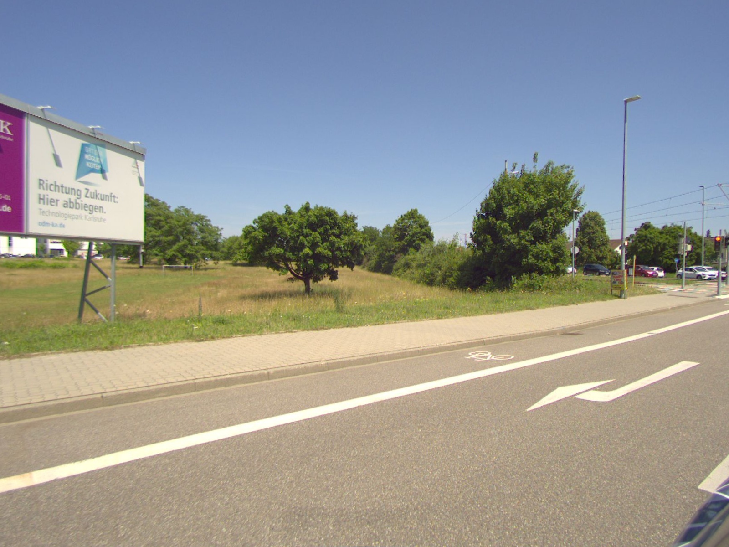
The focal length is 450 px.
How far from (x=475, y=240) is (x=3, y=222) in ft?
112

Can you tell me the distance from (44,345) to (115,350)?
1074 millimetres

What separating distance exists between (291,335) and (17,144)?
1175 centimetres

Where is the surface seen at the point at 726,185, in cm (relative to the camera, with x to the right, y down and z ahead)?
(2513, -586, 3125)

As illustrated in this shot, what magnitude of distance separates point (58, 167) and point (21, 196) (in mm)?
1796

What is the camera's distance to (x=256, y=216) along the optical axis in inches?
1151

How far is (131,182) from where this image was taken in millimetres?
19090

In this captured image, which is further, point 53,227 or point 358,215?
point 358,215

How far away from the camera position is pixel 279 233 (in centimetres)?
2961

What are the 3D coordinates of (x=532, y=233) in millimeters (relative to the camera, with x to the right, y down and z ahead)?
(12906, -2924, 34535)

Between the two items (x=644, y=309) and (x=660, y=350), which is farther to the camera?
(x=644, y=309)

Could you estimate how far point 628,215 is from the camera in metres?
20.2

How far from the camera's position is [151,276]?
79.9 metres

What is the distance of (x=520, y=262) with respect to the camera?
1476 inches

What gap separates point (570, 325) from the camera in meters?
11.9

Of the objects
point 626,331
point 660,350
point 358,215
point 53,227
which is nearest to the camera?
point 660,350

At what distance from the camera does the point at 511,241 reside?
35.8m

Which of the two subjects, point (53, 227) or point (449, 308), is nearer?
point (449, 308)

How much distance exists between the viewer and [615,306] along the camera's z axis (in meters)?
16.4

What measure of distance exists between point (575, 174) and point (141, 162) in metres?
29.9

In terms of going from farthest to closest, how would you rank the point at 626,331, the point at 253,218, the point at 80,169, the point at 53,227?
the point at 253,218 > the point at 80,169 > the point at 53,227 > the point at 626,331

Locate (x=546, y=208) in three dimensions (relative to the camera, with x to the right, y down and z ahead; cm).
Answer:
(1424, -494, 3538)

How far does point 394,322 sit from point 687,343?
626 centimetres
